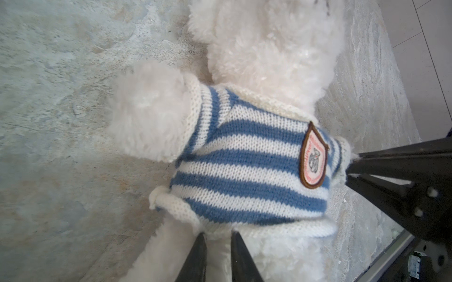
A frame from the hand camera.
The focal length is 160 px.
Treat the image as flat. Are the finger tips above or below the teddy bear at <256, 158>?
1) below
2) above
1)
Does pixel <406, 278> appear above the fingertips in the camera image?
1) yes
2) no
2)
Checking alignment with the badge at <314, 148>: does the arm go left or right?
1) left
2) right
2)
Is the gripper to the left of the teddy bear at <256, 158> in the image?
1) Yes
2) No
1)
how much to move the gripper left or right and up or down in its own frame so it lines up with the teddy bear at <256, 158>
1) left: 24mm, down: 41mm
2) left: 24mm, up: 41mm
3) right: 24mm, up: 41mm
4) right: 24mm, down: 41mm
3)
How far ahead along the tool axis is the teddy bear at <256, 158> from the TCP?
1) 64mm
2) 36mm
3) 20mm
3)
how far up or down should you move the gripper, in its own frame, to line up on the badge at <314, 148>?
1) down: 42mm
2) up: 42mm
2)
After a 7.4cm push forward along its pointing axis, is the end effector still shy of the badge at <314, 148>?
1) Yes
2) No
2)
